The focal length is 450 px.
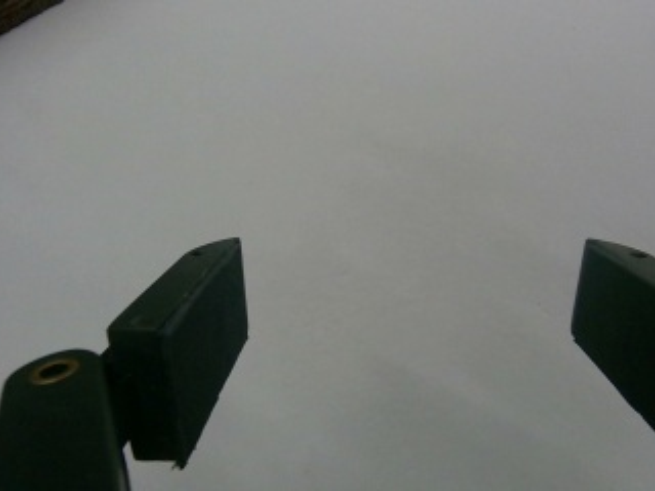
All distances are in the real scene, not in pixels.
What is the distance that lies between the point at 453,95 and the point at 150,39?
202 millimetres

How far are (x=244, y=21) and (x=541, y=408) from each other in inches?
11.09

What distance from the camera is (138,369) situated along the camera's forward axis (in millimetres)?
67

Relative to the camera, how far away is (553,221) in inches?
7.43

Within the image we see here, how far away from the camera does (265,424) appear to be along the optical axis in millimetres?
168

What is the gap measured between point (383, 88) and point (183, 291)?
0.660ft

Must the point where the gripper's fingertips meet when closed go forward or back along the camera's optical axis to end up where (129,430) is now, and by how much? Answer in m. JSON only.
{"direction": "back", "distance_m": 0.041}

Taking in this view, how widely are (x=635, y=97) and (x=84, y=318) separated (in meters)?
0.287

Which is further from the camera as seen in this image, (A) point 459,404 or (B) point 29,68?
(B) point 29,68

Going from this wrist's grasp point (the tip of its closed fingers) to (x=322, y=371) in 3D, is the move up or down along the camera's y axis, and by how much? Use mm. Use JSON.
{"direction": "down", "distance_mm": 43}

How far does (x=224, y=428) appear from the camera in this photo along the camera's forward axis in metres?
0.170

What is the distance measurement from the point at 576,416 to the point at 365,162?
142 millimetres

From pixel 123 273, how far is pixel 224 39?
0.541 ft

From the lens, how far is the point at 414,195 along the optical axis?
0.207m

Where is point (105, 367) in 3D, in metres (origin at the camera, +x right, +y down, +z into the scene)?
(-0.033, 0.018, 0.069)

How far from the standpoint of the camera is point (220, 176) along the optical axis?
0.759 feet

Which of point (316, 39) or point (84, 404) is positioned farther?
point (316, 39)

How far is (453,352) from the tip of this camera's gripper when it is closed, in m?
0.074

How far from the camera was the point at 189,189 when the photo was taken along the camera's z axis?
0.757 ft

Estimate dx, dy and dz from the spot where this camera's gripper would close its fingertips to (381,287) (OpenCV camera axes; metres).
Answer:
(0.004, 0.011, 0.076)

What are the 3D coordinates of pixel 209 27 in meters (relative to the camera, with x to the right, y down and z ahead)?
(-0.076, -0.143, 0.298)

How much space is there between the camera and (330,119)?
0.785 ft

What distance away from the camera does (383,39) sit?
266mm

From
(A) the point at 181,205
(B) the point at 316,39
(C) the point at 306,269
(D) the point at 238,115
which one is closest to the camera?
(C) the point at 306,269

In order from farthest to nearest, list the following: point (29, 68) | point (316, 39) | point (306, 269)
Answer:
point (29, 68) → point (316, 39) → point (306, 269)

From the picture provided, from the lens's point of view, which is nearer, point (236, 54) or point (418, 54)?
point (418, 54)

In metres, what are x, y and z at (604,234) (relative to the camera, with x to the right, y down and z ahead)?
(0.120, -0.005, 0.182)
